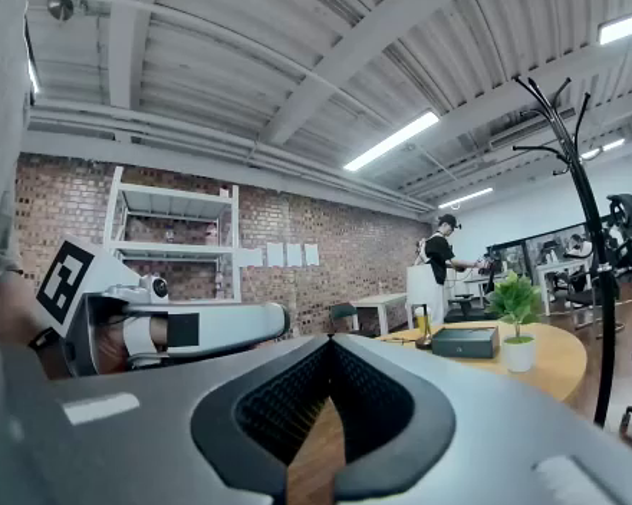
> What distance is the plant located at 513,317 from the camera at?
~0.49 m
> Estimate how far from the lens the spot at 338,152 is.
~3.10 m
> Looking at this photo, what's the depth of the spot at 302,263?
~2.98 m
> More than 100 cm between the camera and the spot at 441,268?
yes
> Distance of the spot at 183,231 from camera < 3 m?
yes
